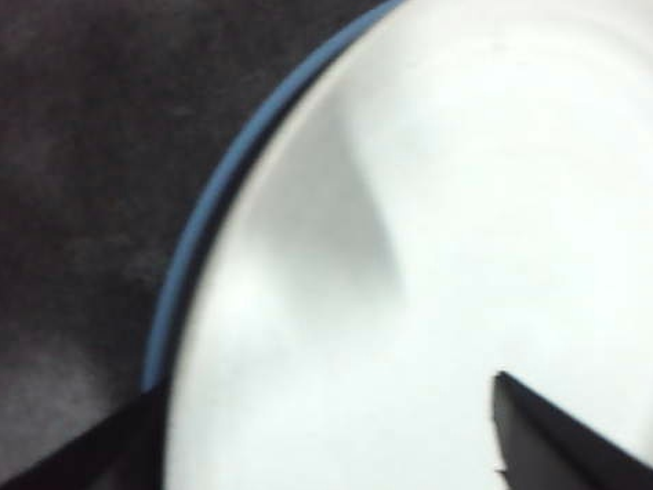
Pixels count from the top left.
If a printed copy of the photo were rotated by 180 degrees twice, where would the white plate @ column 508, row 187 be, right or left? right
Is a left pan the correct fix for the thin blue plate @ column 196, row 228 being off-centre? yes
